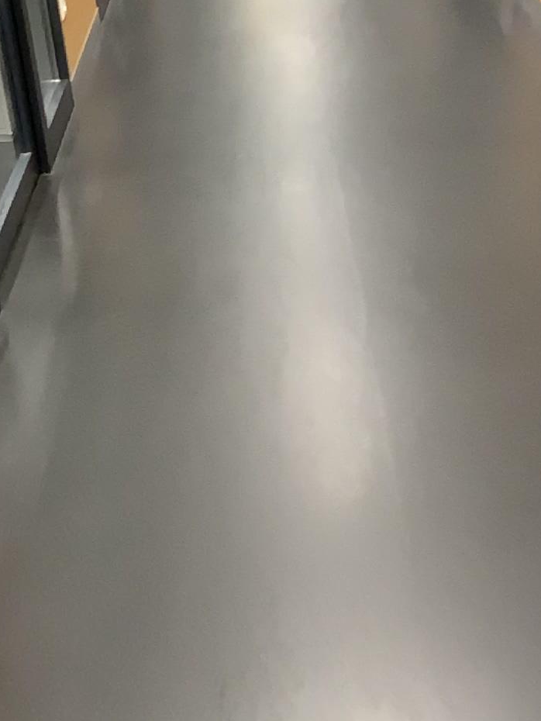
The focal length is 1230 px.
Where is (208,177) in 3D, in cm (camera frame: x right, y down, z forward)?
(-18, -54, 363)

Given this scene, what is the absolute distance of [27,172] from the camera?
3.67 meters

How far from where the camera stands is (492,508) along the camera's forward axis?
2201mm

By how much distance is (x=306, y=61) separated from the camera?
4.52 metres

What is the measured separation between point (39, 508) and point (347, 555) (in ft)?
1.92

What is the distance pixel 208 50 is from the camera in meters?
4.73

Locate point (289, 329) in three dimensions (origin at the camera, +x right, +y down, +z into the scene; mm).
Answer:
(43, -72, 2798)

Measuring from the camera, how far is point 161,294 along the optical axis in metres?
2.99

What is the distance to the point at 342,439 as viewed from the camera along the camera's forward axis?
2.41 meters

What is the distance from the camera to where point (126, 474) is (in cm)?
237

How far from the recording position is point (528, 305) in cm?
280

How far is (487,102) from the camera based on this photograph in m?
4.01

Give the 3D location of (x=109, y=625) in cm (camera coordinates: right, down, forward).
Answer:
(-26, 42, 202)
